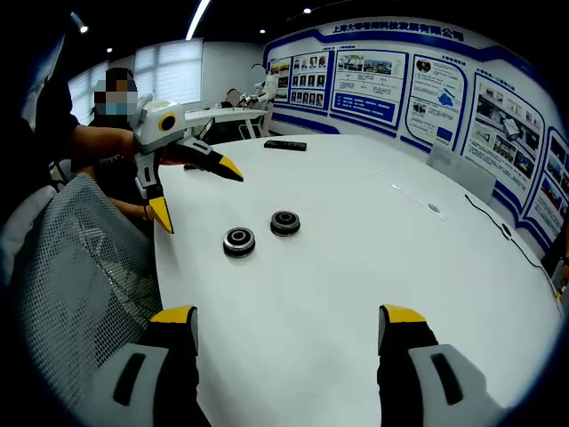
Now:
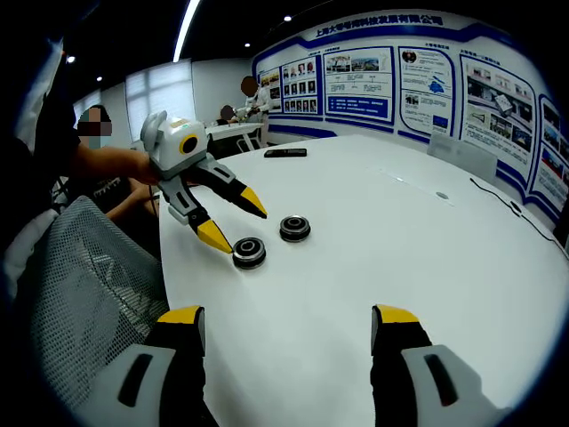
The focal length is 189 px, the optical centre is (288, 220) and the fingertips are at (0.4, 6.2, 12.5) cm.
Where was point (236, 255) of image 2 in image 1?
[226, 243]
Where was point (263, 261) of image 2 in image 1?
[252, 251]
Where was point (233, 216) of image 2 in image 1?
[226, 203]
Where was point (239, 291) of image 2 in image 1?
[227, 280]
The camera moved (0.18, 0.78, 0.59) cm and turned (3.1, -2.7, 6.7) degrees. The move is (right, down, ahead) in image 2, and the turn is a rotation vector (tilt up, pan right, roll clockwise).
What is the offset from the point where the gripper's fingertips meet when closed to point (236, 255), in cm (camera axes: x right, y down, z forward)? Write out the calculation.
Match in image 1: (226, 243)
Lens distortion: small
With the camera's turn undone = (226, 243) rotated by (-3.1, 2.7, -6.7) degrees = (239, 260)
Disparity in y = 260 - 255 = 5 px, too small to triangulate
Depth ≈ 22.2 cm
Right of the camera ≈ -6.4 cm
Down from the camera ≈ 4.3 cm
Offset = (right, down, depth) - fingertips = (-6.4, 4.3, 22.2) - (0.4, 6.2, 12.5) = (-6.8, -1.9, 9.7) cm
Is that point where the fingertips would close? no
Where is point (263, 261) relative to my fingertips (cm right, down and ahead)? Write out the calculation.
Match in image 1: (252, 251)
Lens distortion: small
With the camera's turn undone = (252, 251) rotated by (-3.1, 2.7, -6.7) degrees = (265, 265)
Disparity in y = 265 - 261 = 4 px, too small to triangulate
Depth ≈ 23.4 cm
Right of the camera = (x - centre x) · depth / focal length = (263 - 288) · 23.4 / 189 = -3.1 cm
Down from the camera = (y - centre y) · depth / focal length = (261 - 220) · 23.4 / 189 = 5.1 cm
Offset = (right, down, depth) - fingertips = (-3.1, 5.1, 23.4) - (0.4, 6.2, 12.5) = (-3.5, -1.1, 10.9) cm
Is that point where the fingertips would close? no
